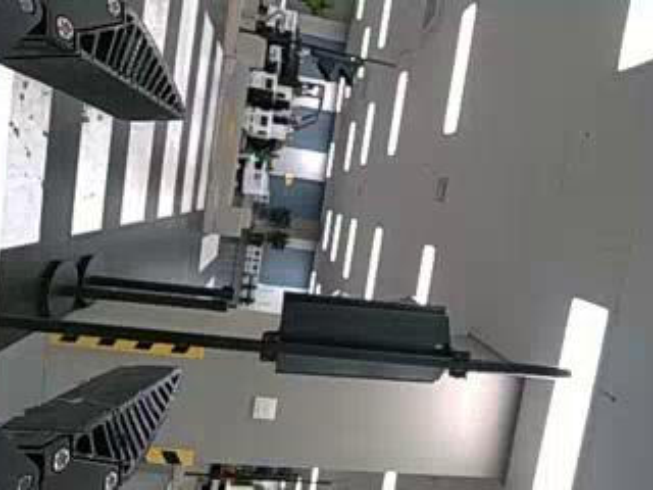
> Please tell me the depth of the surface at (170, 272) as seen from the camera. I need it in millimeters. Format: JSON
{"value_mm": 4665}
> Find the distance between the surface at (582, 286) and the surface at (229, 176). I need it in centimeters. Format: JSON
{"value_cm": 529.5}
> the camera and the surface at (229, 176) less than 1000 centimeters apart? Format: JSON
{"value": true}
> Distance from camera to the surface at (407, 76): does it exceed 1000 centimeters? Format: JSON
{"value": false}
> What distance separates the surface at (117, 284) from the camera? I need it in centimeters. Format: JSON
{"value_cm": 261.3}
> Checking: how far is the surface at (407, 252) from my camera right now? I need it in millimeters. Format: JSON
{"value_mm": 5077}
